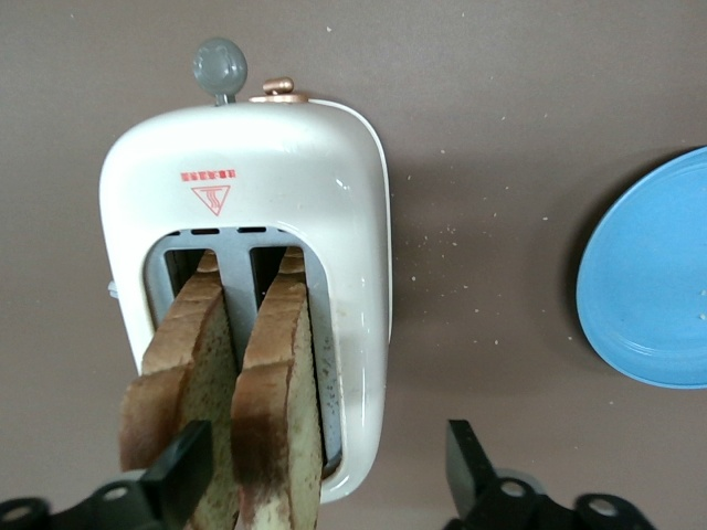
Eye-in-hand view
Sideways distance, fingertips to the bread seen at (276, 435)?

17 millimeters to the left.

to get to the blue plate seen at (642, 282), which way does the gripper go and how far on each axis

241 millimeters to the right, then 36 millimeters up, then 183 millimeters forward.

